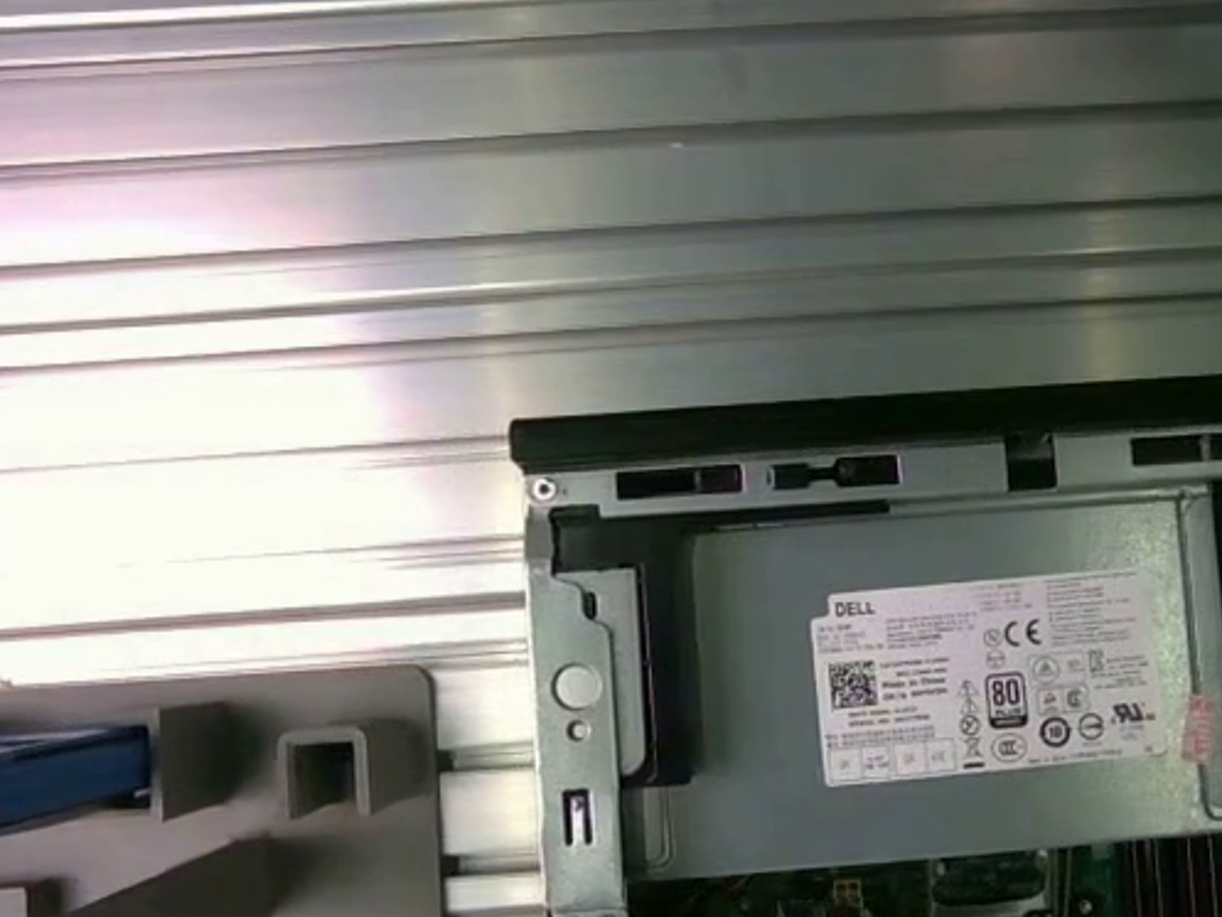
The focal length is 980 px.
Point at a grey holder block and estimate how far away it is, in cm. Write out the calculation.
Pixel: (370, 765)
Edge pixels: (279, 778), (423, 762)
Size in the image = √((423 - 279)² + (778 - 762)²) = 145 px
Real size ≈ 5.3 cm
Distance = focal length · real size / size in the image = 980 · 5.3 / 145 = 35.8 cm
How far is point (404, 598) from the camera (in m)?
0.373
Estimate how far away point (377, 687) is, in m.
0.367
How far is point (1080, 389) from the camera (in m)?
0.211
